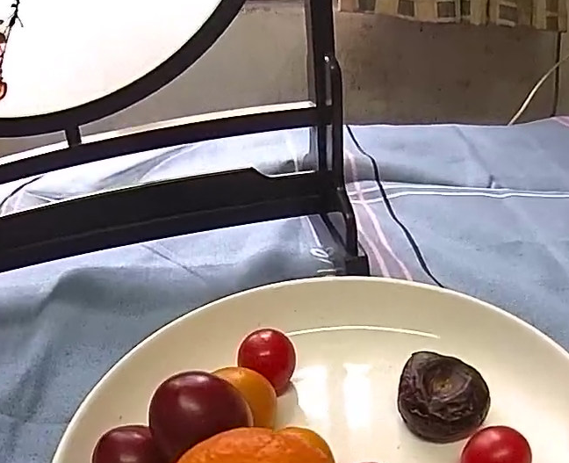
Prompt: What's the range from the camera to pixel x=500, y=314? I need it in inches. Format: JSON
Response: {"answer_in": 10.7}

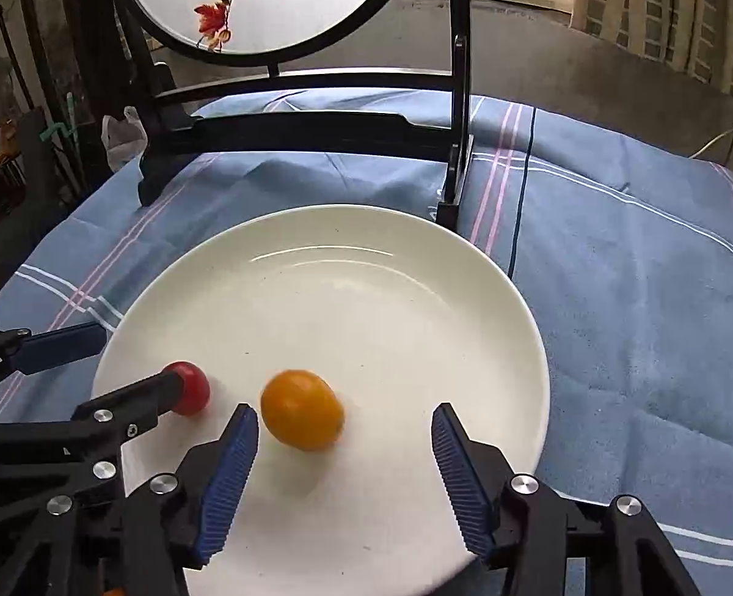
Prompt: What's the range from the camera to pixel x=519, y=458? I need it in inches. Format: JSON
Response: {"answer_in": 5.6}

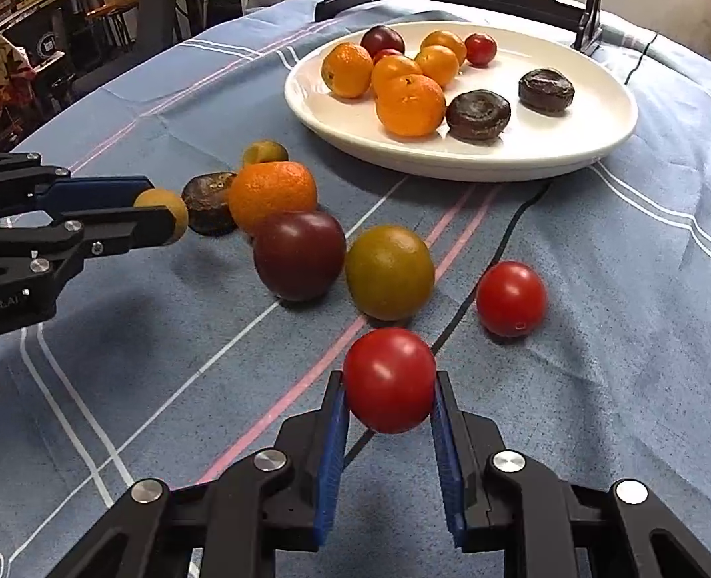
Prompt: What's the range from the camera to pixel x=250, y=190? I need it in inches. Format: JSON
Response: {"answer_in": 7.5}

